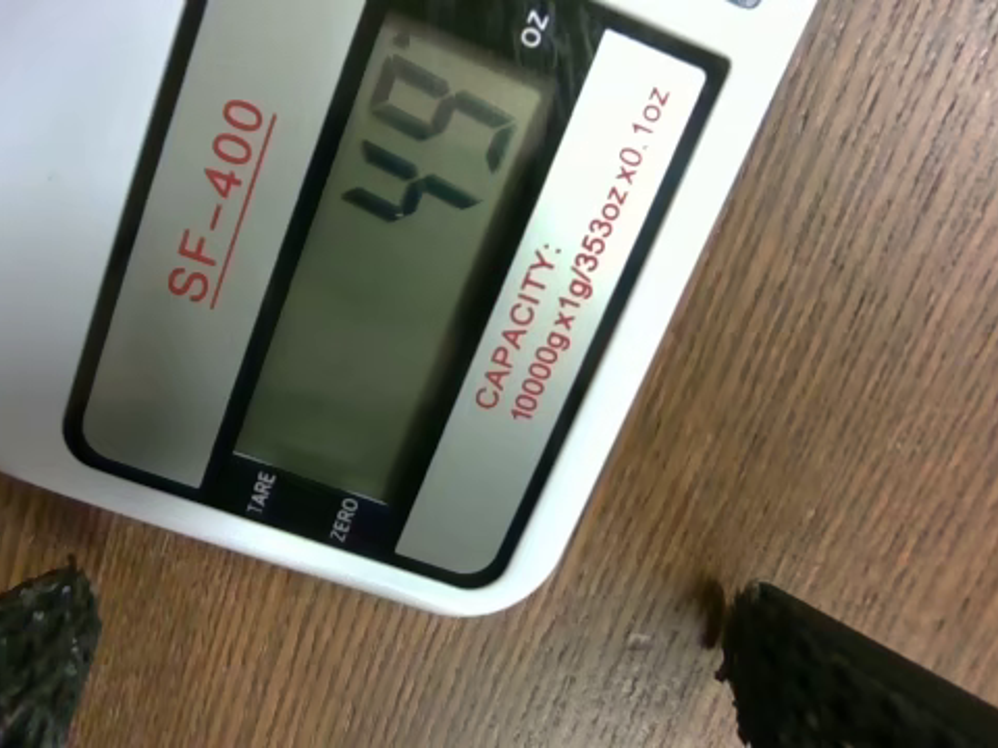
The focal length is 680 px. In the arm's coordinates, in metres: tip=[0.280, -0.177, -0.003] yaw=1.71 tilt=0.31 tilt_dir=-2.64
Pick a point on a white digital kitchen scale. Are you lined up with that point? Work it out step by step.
White digital kitchen scale: at (252, 277)
Spot straight below the gripper: (422, 590)
Offset right in the image ~ -0.017 m
Offset up in the image ~ 0.048 m
Image right, in the arm's axes = (cos(yaw), sin(yaw)) = (cos(1.71), sin(1.71)) = (-0.139, 0.990)
Image up, in the arm's axes = (-sin(yaw), cos(yaw)) = (-0.990, -0.139)
Move = offset right * image right + offset up * image up = -0.017 * (-0.139, 0.990) + 0.048 * (-0.990, -0.139) = (-0.045, -0.024) m
Target = tip + move = (0.280, -0.177) + (-0.045, -0.024) = (0.235, -0.201) m
Length of the move = sqrt((-0.045)**2 + (-0.024)**2) = 0.051 m
Lined up (within 0.02 m)? 0.051 >= 0.02, so no
